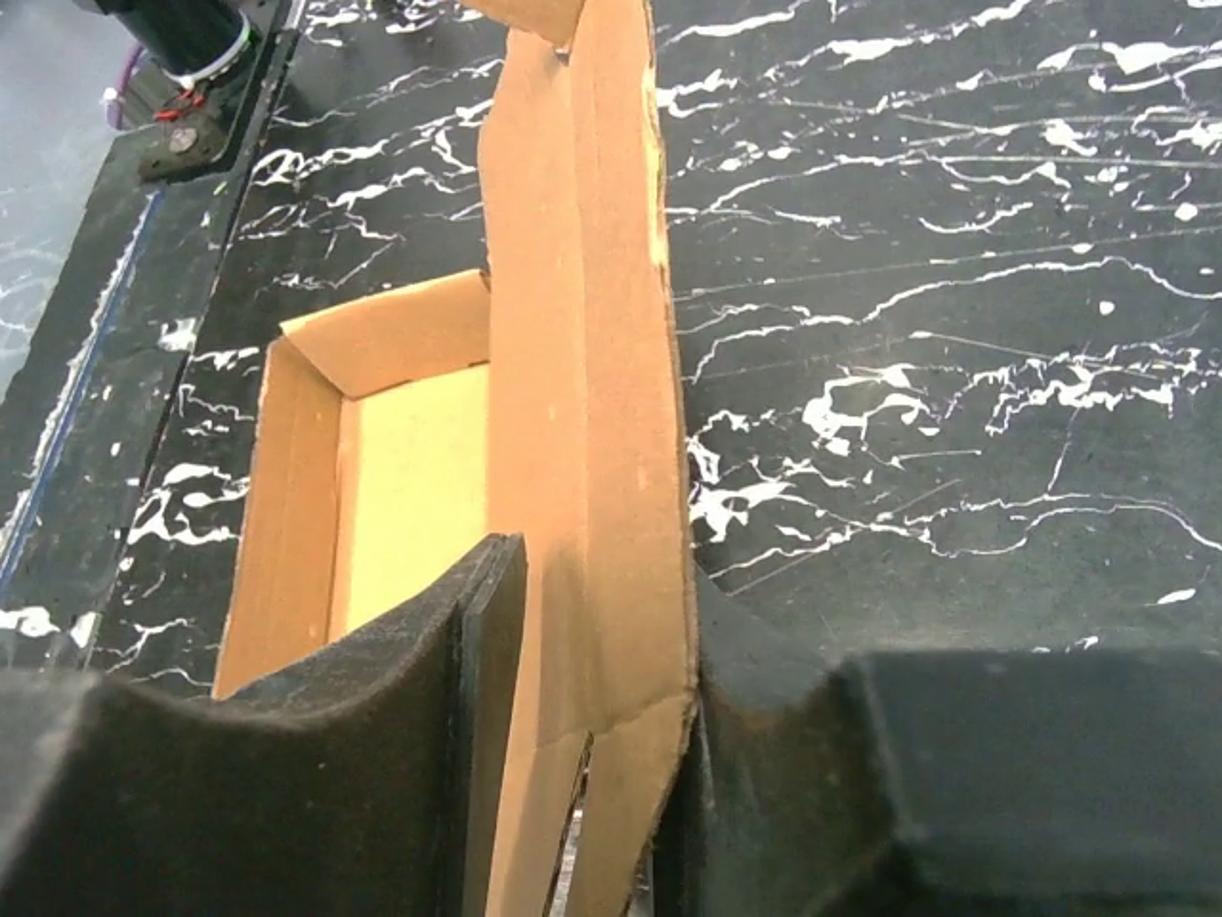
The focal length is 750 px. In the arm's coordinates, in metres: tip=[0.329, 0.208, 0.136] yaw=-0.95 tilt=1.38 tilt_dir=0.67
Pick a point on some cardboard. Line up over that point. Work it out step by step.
Cardboard: at (375, 419)
Spot straight below the gripper: (571, 550)
Error right in the picture ≈ -0.126 m
Error up in the picture ≈ 0.118 m
Picture right, in the arm's axes = (cos(yaw), sin(yaw)) = (cos(-0.95), sin(-0.95)) = (0.582, -0.813)
Picture up, in the arm's axes = (-sin(yaw), cos(yaw)) = (0.813, 0.582)
Move = error right × picture right + error up × picture up = -0.126 × (0.582, -0.813) + 0.118 × (0.813, 0.582) = (0.023, 0.171) m
Goal = tip + move = (0.329, 0.208) + (0.023, 0.171) = (0.352, 0.379) m
Length of the move = √(0.023² + 0.171²) = 0.173 m
Already lined up (within 0.02 m)? 0.173 ≥ 0.02, so no
